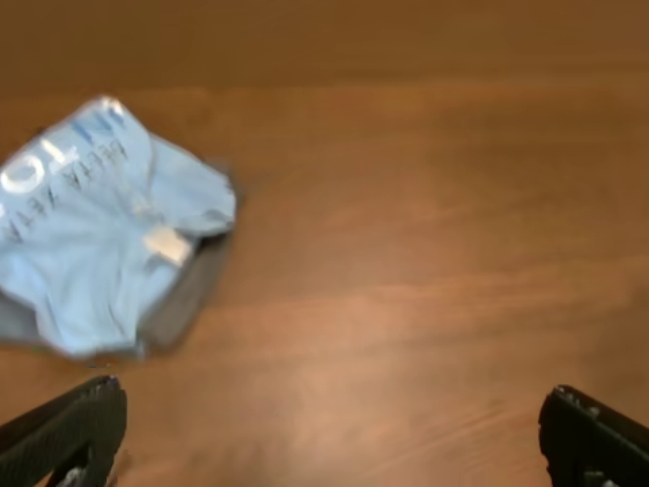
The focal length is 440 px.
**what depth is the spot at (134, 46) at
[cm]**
61.5 cm

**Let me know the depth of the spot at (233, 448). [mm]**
487 mm

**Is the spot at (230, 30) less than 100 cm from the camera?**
yes

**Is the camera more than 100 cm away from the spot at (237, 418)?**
no

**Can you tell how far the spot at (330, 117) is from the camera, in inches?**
27.5 in

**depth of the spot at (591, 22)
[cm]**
69.8 cm

